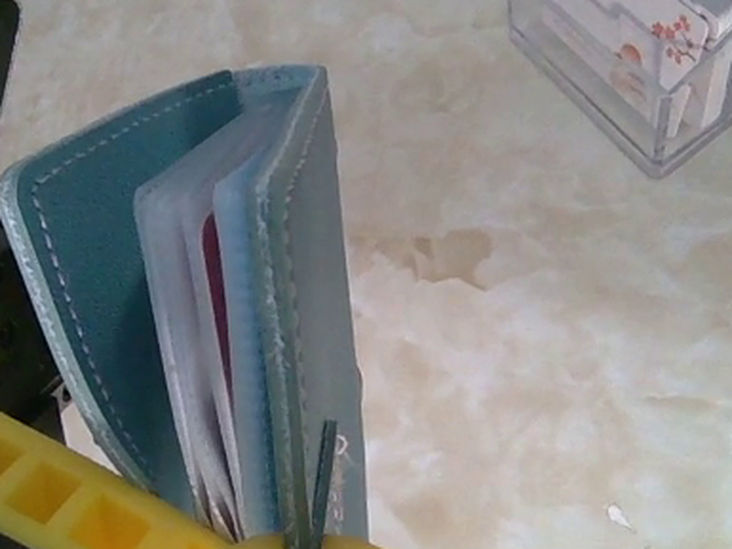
Query: How far back from the lens is the dark red card near (x=215, y=274) in millimetres? Number only.
Result: 91
Query: How far back from the lens is the point at (x=449, y=494) in millimetres? Number only.
Result: 314
Query: How far back from the lens is the point at (x=675, y=71) in millimetres? Number only.
Result: 281
Query: How far back from the lens is the point at (x=586, y=251) in millimetres? Number only.
Result: 314
Query: How far back from the lens is the point at (x=86, y=18) in millimetres? Number only.
Result: 575
